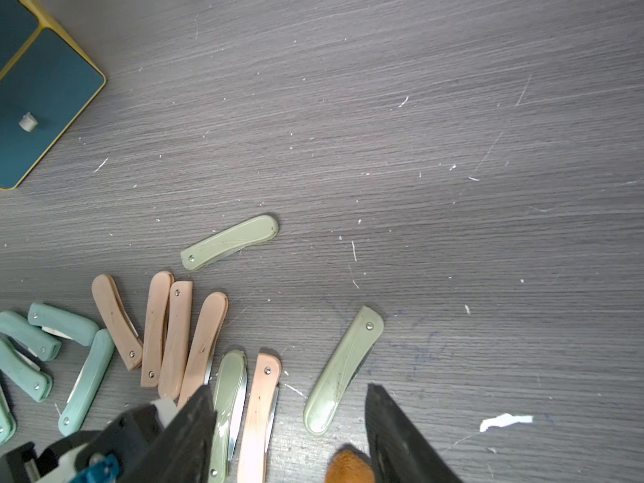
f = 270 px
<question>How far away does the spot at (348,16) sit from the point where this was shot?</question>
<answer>About 283mm</answer>
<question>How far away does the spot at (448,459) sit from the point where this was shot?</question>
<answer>About 198mm</answer>
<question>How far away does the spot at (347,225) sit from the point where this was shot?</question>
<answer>About 242mm</answer>
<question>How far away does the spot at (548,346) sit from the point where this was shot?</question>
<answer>About 202mm</answer>
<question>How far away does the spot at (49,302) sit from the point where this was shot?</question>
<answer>About 285mm</answer>
